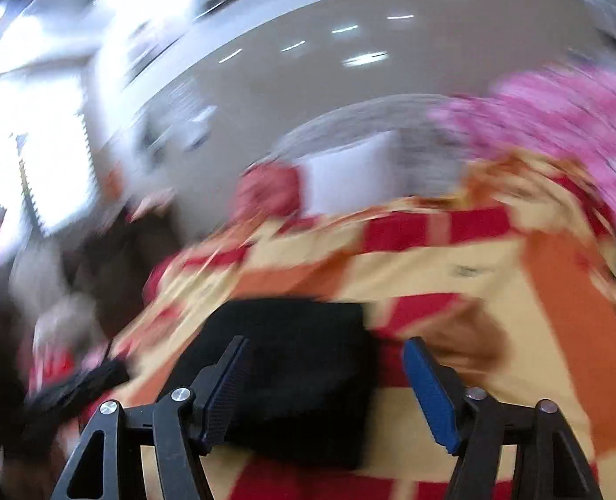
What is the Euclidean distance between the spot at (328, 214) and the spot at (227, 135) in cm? 106.6cm.
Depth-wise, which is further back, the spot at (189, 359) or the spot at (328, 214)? The spot at (328, 214).
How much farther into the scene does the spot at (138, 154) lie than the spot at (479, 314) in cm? 167.4cm.
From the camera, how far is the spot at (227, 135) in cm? 159.6cm.
